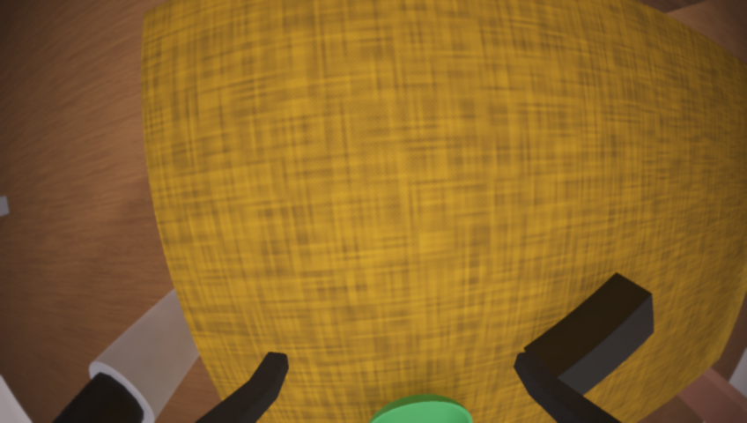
Relative to the gripper, point (469, 87) is on the right.
To be level with the block near (597, 334), the gripper must still advance 0.04 m.
The lateral shift required before the jaws line up with the block near (597, 334) is 0.15 m right.
Measured sideways from the fingers, the position of point (646, 265) is 0.23 m right.
To reach point (588, 199), the hand has to go right.
Ignoring sideways offset, point (646, 265) is ahead of the fingertips along the gripper's axis by 0.08 m.
